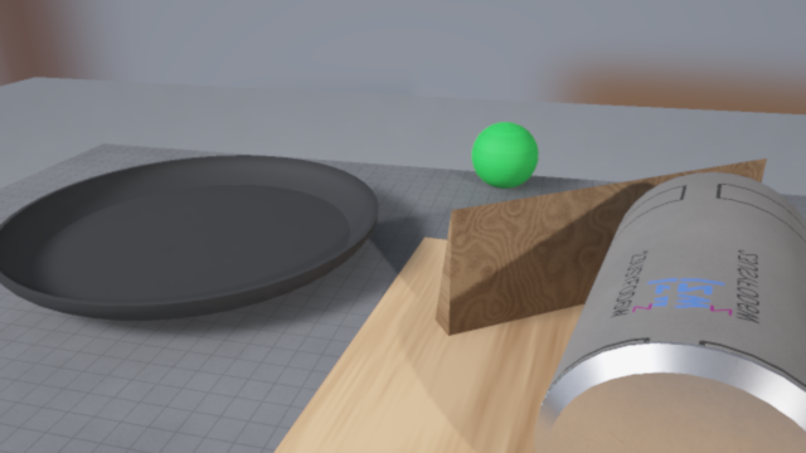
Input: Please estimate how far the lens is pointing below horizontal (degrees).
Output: 24 deg
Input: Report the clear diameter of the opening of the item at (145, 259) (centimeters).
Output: 17.4 centimetres
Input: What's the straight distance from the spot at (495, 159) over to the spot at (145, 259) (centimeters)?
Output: 19.4 centimetres
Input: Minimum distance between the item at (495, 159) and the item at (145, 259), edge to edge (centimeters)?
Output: 7.2 centimetres
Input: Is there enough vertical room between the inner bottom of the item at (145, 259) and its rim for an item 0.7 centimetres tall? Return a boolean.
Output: true
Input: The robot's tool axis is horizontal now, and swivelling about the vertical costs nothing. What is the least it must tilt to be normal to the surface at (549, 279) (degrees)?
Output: 0 deg
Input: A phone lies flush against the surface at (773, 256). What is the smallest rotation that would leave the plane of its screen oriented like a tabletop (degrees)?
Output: 24 deg
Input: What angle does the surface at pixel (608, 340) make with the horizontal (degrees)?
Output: 37 deg
